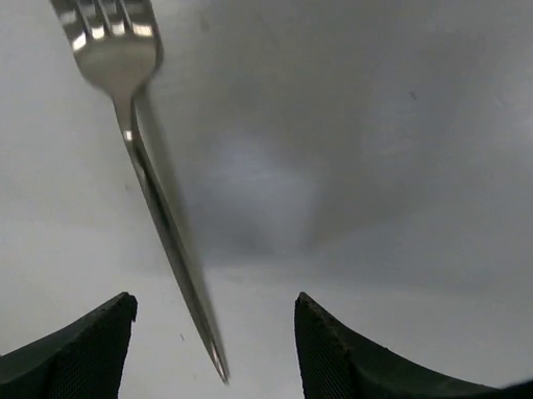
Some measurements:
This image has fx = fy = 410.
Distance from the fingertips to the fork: 9.0 cm.
